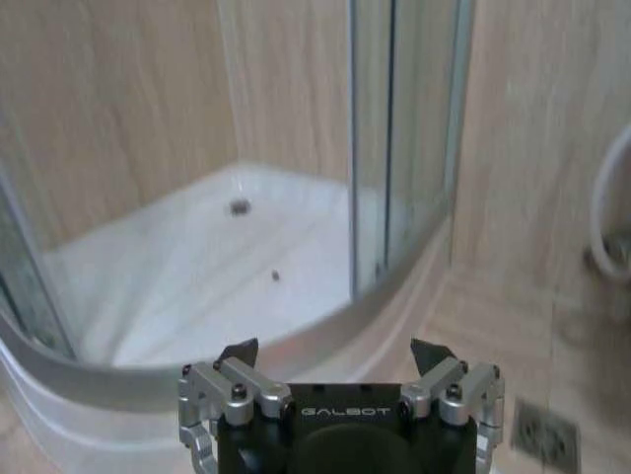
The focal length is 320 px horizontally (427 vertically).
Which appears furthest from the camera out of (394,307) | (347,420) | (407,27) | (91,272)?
(91,272)

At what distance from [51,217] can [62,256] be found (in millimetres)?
81

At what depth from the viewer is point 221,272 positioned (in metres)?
0.878

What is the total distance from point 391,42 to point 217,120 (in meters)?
0.906

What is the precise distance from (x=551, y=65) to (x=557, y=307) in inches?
17.81

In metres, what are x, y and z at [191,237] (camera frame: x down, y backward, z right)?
(-0.005, -1.018, -0.408)

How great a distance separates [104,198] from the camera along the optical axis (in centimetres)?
96.1

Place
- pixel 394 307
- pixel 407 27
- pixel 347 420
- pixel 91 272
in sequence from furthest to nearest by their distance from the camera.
pixel 91 272 > pixel 394 307 > pixel 407 27 > pixel 347 420

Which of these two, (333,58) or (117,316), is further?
(333,58)

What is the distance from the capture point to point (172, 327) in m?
0.730

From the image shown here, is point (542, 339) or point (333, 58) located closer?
point (542, 339)

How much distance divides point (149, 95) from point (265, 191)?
0.441 m

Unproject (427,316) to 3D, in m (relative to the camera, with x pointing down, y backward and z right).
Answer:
(0.152, -0.848, 0.281)

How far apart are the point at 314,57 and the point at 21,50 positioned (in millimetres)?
738

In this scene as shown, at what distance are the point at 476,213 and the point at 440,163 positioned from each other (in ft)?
0.490

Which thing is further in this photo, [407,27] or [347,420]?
[407,27]

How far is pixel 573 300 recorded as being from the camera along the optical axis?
2.675 feet

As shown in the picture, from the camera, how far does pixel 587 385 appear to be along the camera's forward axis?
678 millimetres

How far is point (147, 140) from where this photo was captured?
3.425 ft

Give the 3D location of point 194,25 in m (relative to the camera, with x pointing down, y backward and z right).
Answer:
(-0.555, -1.111, -0.436)

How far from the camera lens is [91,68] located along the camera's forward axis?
2.900 ft

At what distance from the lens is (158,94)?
105.0 cm

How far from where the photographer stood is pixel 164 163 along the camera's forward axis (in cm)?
110.3
